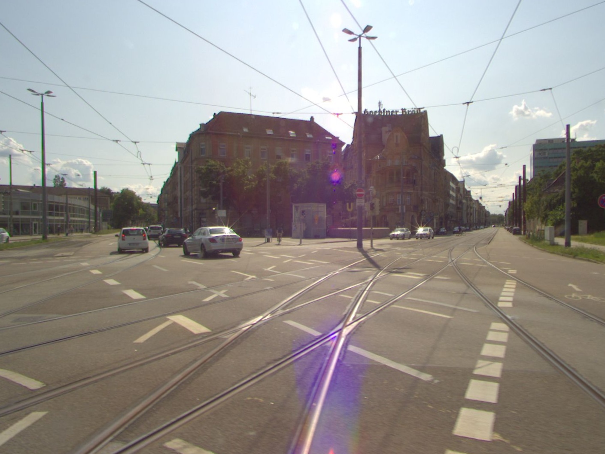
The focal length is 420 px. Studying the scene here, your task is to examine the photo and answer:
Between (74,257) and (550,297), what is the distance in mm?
20202

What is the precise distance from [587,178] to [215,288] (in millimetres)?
61832

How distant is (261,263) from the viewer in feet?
55.1

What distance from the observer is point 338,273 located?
43.7 feet

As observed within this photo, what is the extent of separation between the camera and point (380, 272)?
13699 millimetres

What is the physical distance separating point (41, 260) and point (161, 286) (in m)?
11.9

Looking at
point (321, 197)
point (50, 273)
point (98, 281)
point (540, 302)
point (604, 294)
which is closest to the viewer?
point (540, 302)

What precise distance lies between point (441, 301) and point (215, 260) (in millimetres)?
10989

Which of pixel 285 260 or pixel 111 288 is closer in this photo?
pixel 111 288

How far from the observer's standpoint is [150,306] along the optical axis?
7.97 meters

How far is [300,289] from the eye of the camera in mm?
10020

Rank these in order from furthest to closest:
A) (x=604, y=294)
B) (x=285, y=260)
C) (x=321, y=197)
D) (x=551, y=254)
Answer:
(x=321, y=197) > (x=551, y=254) > (x=285, y=260) > (x=604, y=294)

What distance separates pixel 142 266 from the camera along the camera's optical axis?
16.3 m

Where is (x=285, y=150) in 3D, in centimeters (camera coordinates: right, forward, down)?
(-279, 7103, -1237)

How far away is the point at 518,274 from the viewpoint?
12.8 m

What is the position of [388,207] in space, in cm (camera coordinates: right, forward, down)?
(1615, 7771, -358)

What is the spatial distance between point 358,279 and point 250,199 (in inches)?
1974

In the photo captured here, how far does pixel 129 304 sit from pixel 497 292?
25.5 ft

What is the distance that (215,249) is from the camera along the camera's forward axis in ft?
63.8

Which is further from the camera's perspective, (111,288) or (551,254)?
(551,254)

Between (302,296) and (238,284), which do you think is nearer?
(302,296)

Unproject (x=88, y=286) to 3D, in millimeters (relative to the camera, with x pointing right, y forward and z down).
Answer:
(-5268, 10795, 1408)

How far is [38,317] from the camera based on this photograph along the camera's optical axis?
7240mm
